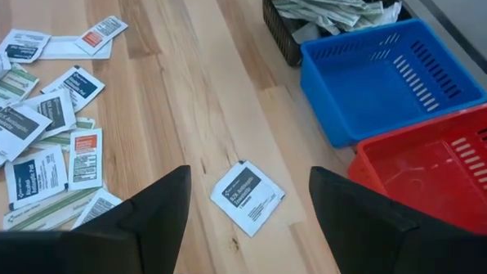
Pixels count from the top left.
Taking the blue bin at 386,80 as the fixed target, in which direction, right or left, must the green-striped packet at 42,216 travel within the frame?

right

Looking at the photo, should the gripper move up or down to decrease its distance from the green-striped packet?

down

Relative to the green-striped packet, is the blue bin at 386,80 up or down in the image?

up

